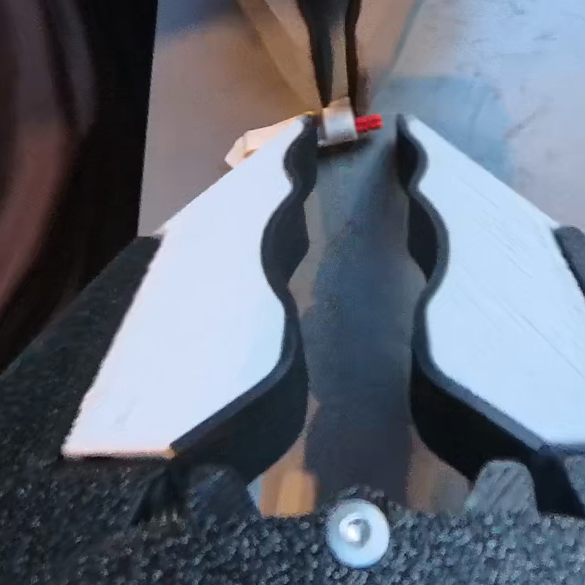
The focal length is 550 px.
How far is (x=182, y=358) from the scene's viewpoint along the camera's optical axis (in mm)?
79

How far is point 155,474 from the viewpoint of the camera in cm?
6.8

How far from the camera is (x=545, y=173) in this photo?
0.138m

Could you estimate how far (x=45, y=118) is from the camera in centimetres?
21.2

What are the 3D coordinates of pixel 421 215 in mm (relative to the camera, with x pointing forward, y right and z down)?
(103, 25, -16)

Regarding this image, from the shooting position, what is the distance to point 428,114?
14.6 centimetres

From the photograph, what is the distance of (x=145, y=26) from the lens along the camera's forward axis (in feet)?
0.908

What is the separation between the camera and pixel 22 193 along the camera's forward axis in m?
0.208

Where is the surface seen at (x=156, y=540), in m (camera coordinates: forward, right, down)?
(0.059, -0.012, 0.021)

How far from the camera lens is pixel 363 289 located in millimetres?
149

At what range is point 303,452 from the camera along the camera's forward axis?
0.152m
